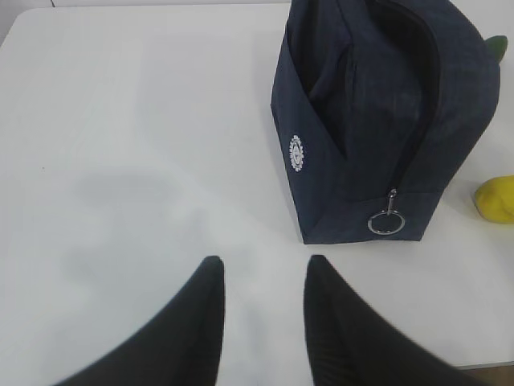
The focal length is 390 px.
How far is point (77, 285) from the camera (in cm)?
34.3
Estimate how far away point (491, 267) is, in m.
0.366
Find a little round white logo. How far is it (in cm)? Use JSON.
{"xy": [297, 152], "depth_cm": 35.8}
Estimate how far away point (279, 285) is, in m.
0.348
